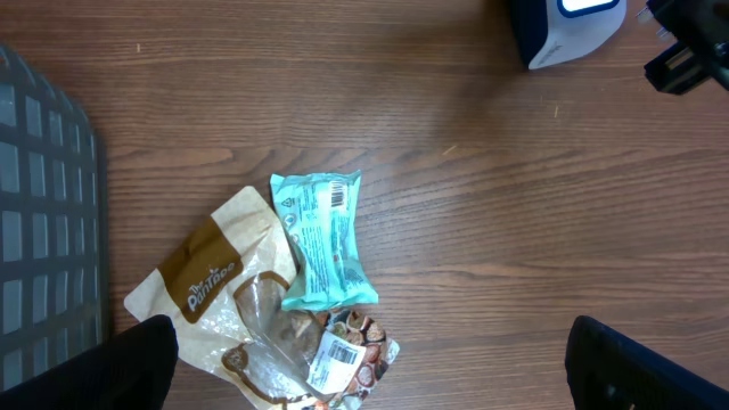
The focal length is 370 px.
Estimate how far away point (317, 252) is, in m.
0.327
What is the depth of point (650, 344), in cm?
40.5
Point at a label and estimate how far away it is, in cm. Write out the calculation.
Pixel: (337, 360)
Endpoints: (315, 358), (353, 374)
Apparent size = √((353 − 315)² + (374 − 358)²) = 41 px
Actual size ≈ 3.4 cm
Depth = focal length × actual size ÷ apparent size = 370 × 3.4 ÷ 41 = 30.7 cm
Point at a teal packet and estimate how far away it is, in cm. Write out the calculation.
Pixel: (314, 198)
Endpoints: (317, 173), (330, 307)
Apparent size = √((330 − 317)² + (307 − 173)²) = 135 px
Actual size ≈ 12.2 cm
Depth = focal length × actual size ÷ apparent size = 370 × 12.2 ÷ 135 = 33.4 cm
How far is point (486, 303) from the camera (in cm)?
38.0
